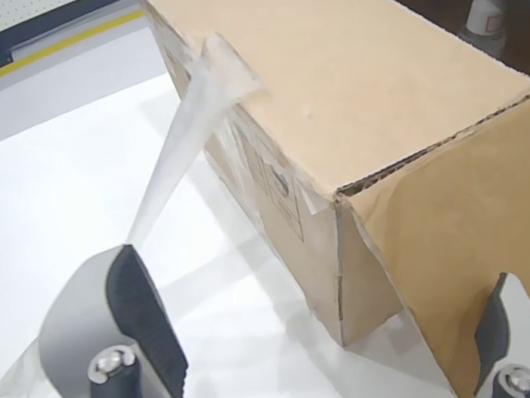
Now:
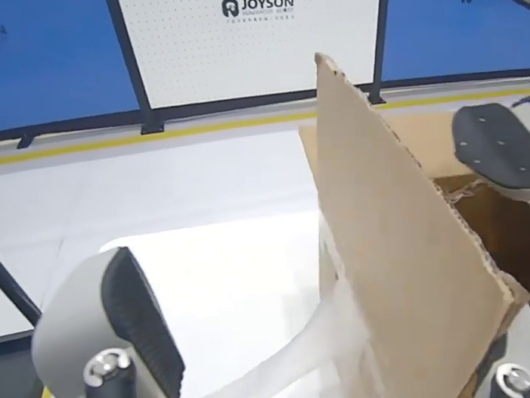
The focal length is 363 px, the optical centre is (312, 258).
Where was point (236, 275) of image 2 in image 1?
[105, 158]
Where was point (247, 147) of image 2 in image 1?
[121, 53]
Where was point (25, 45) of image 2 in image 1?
out of view
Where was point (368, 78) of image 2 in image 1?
out of view
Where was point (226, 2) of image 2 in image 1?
out of view
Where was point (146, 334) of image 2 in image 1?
on the gripper
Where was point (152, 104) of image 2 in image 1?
out of view
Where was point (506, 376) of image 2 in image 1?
on the gripper
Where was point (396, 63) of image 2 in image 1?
out of view
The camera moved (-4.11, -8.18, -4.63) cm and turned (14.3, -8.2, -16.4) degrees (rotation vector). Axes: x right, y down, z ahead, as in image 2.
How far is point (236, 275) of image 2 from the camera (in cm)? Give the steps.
In image 1: (105, 158)
Lens distortion: too large to triangulate
Depth ≈ 48.2 cm
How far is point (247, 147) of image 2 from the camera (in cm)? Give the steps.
In image 1: (121, 53)
Lens distortion: too large to triangulate
Depth ≈ 206.1 cm
